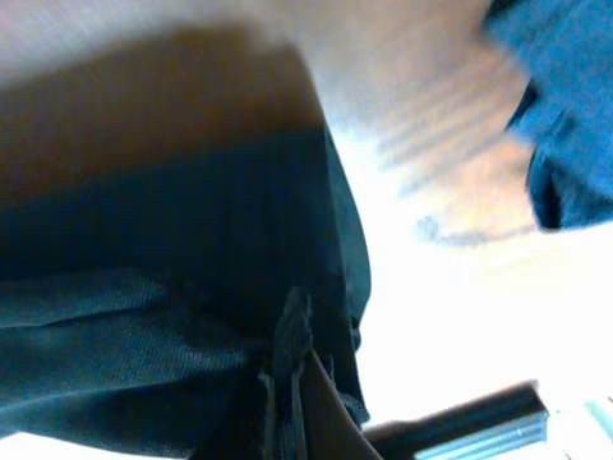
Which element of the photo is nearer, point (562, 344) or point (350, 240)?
point (350, 240)

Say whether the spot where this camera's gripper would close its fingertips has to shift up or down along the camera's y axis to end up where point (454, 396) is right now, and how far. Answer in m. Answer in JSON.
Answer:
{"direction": "down", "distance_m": 0.087}

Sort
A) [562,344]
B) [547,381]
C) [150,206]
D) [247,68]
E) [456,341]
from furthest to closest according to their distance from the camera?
1. [547,381]
2. [562,344]
3. [456,341]
4. [150,206]
5. [247,68]

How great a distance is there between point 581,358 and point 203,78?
0.320m

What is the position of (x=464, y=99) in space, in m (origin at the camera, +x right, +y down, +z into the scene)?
(0.060, -0.050, 0.162)

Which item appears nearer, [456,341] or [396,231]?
[396,231]

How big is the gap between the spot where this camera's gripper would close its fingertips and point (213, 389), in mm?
77

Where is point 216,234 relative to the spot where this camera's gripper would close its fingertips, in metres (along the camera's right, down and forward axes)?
(-0.031, -0.033, 0.073)

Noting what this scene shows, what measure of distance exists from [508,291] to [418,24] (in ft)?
0.540

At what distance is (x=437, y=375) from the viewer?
0.932 ft

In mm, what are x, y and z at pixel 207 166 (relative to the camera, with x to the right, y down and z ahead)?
(-38, -24, 157)

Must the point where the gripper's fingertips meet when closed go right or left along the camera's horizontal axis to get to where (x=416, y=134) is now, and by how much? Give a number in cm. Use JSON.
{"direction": "right", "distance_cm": 5.0}

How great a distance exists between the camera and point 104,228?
16.1 centimetres

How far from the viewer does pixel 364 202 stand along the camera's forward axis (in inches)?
7.17

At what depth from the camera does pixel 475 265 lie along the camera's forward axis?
0.223 metres

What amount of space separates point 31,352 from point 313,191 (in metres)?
0.125

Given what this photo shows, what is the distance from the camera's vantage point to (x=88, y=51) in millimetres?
125

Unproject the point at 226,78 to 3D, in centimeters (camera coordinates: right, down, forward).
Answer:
(-2.7, -5.1, 13.9)

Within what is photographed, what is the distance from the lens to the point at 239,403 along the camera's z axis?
70 millimetres

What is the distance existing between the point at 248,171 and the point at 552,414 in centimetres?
33.6

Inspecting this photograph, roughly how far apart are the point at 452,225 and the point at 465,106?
6.0 centimetres

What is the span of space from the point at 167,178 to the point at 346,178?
0.072m

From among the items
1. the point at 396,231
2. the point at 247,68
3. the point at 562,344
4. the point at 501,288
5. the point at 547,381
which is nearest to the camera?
the point at 247,68

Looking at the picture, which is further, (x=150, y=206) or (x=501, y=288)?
(x=501, y=288)

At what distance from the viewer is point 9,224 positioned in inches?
6.12

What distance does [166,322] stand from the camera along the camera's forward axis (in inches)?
5.87

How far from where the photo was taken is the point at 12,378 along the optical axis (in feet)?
0.504
